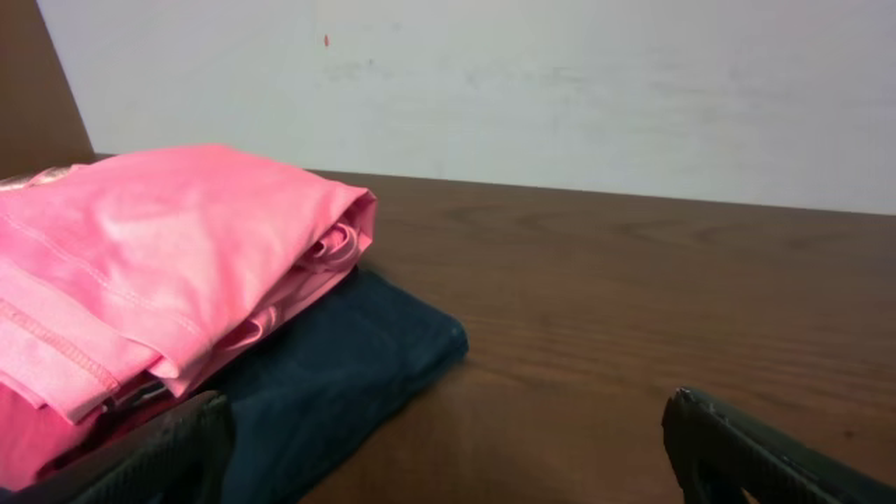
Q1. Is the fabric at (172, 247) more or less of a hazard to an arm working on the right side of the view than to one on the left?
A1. less

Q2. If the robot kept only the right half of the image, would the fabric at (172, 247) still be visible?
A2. no

